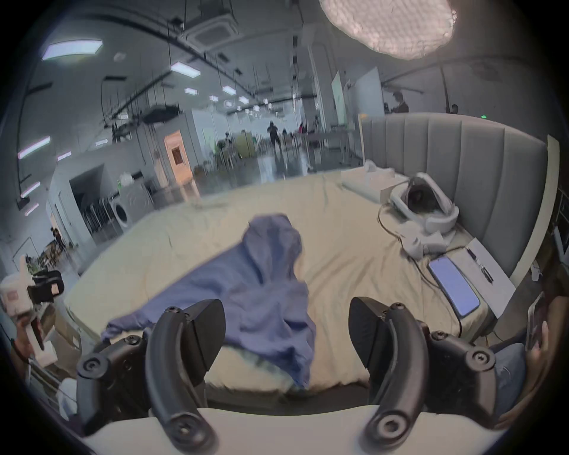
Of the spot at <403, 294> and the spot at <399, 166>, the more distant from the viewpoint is the spot at <399, 166>.
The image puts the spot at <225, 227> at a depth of 675 millimeters.
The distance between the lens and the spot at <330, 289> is 336 millimeters.
